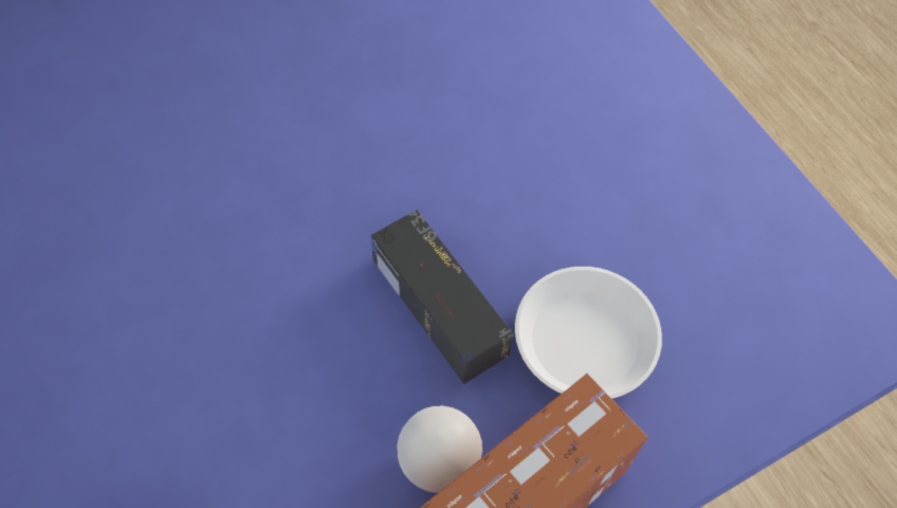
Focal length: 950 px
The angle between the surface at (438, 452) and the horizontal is 22 deg.
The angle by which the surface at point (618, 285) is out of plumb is 34 deg.
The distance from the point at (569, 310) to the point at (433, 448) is 188 millimeters.
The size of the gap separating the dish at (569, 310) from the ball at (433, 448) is 67 millimeters.
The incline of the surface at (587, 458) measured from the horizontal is 0 deg.
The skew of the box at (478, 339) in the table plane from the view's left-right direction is 56 deg.
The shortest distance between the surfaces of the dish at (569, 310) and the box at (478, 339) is 5 millimeters.
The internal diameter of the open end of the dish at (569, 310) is 113 millimeters.
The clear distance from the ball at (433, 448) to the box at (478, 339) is 35 millimeters.
